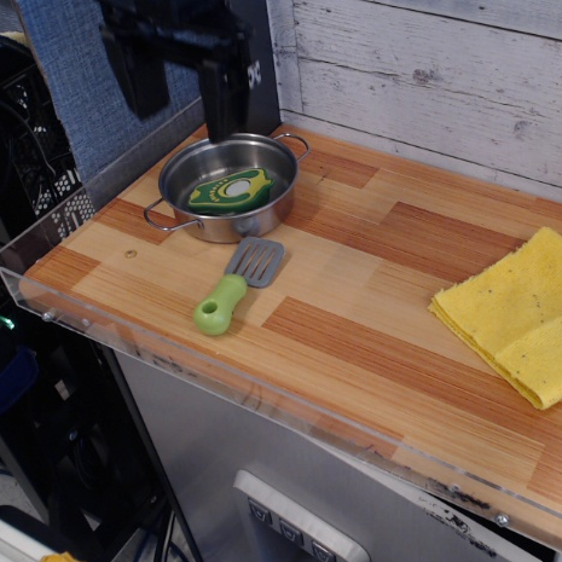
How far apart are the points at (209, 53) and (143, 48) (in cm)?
4.3
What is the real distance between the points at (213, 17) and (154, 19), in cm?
3.0
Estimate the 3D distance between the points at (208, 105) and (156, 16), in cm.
5.0
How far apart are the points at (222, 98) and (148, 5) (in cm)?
5.8
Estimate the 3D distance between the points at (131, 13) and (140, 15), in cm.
0.8
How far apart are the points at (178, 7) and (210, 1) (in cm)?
2.5
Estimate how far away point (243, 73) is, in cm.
37.8
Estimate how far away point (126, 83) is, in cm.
41.5
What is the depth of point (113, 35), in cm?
39.8
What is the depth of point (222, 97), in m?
0.385
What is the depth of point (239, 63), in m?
0.378
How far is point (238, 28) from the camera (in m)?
0.370
